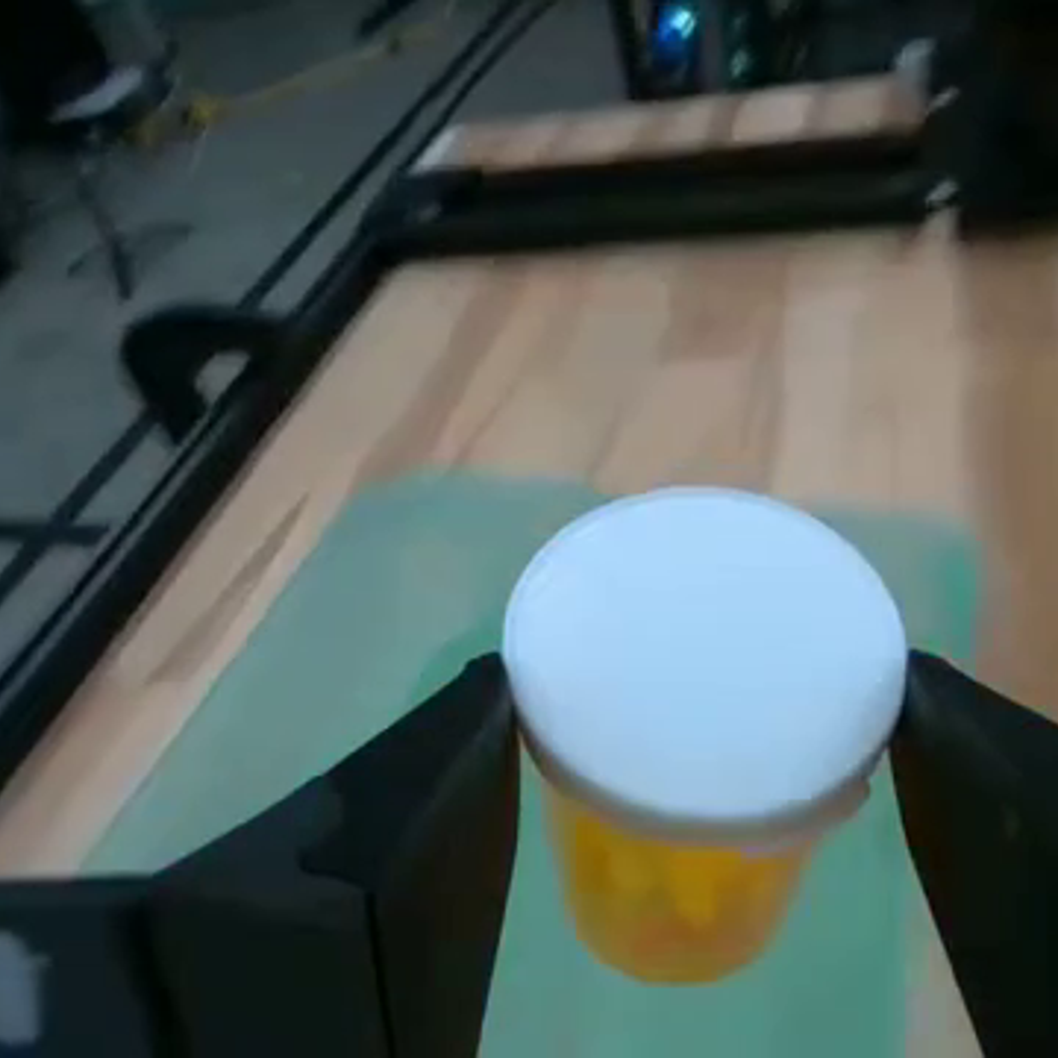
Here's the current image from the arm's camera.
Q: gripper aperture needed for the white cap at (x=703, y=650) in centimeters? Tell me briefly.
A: I'd say 4.3 cm.
